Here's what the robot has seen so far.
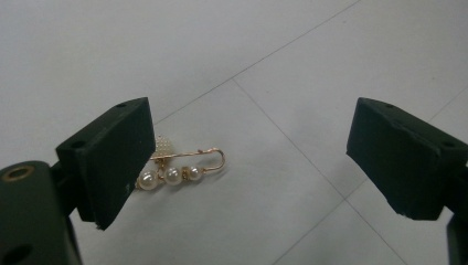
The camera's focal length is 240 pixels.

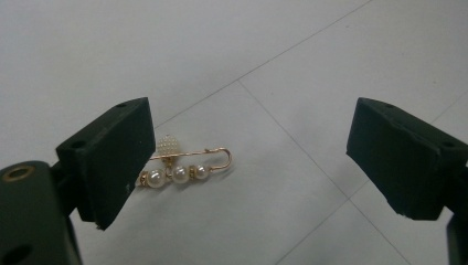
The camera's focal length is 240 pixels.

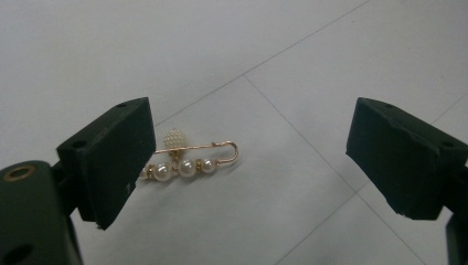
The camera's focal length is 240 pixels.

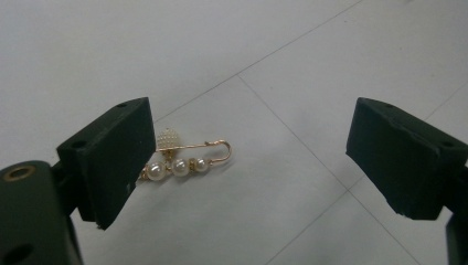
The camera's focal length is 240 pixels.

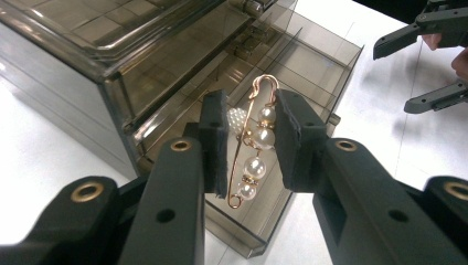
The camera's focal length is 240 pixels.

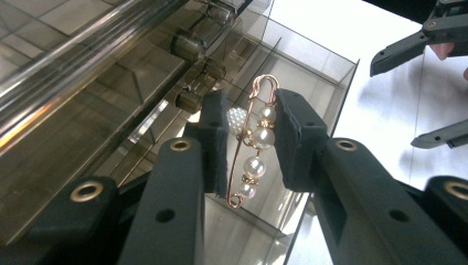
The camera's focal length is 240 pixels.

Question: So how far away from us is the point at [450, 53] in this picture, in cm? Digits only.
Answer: 19.5

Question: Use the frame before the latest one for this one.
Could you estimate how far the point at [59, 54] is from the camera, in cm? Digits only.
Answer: 7.8

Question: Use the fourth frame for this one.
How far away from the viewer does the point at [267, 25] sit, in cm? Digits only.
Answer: 17.3

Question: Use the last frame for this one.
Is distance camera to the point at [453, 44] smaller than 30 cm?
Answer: Yes.

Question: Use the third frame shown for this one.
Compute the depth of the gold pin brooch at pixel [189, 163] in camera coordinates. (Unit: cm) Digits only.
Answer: 12.1

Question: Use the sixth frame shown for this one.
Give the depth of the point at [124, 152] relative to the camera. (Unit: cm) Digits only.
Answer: 9.6

